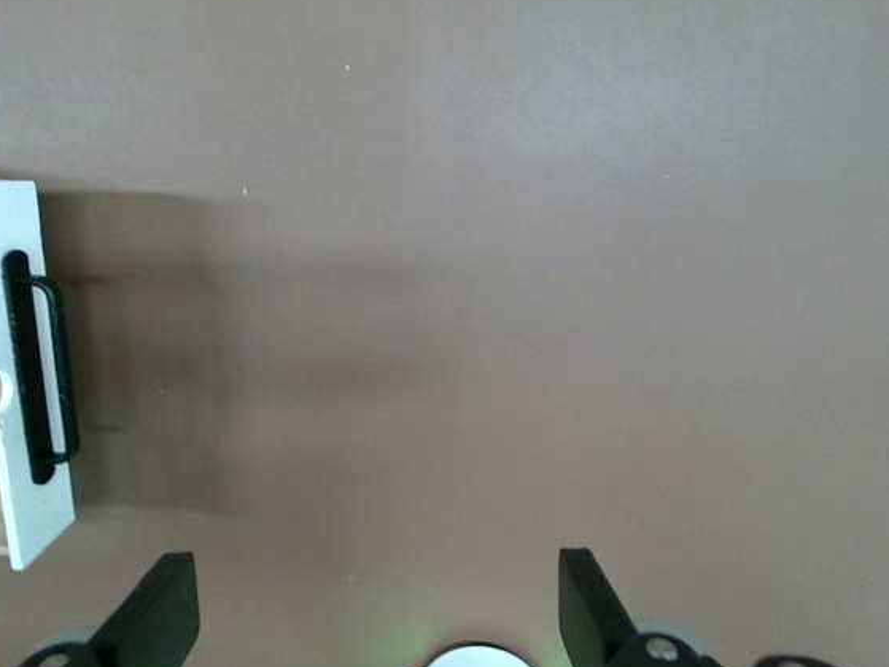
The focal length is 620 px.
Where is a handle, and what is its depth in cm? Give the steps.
Location: (21, 284)
Opposite edges: (31, 274), (54, 465)
Apparent span = sqrt((54 - 31)**2 + (465 - 274)**2) = 192 px
Real span ~ 16.7 cm
Depth = focal length * real span / apparent span = 620 * 16.7 / 192 = 53.9 cm
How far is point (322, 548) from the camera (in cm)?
70.3
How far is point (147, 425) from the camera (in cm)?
68.7
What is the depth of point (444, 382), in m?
0.637
